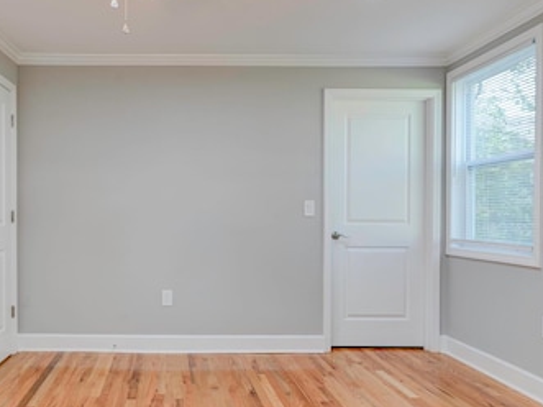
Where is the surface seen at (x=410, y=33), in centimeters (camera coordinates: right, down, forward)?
(90, -116, 328)

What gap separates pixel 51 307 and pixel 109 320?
1.54ft

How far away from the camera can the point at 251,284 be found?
3.46m

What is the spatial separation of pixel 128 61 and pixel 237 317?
2198 millimetres

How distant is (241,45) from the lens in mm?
3241

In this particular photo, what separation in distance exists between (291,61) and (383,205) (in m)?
1.37

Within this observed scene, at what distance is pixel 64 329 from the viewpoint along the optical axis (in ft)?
10.4

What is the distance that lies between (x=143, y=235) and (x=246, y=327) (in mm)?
1102

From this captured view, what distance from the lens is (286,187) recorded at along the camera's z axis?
355cm

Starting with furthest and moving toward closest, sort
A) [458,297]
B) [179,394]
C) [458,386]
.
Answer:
[458,297] → [458,386] → [179,394]

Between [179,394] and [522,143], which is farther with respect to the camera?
[522,143]

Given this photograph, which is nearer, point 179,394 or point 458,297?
point 179,394

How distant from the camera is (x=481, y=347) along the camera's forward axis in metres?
3.33

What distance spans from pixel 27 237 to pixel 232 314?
68.8 inches

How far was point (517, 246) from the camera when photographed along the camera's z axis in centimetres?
313

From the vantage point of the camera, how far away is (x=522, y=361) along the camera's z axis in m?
2.96

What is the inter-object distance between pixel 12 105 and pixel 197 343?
2.35 m

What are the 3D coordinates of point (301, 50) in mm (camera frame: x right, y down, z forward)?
(175, -1151, 3430)

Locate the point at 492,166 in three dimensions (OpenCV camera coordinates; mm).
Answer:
(1477, -245, 3389)

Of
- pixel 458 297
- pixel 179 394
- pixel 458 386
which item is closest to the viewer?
pixel 179 394

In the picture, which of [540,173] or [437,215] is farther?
[437,215]

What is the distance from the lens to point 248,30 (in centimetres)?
299

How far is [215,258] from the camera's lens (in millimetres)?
3418
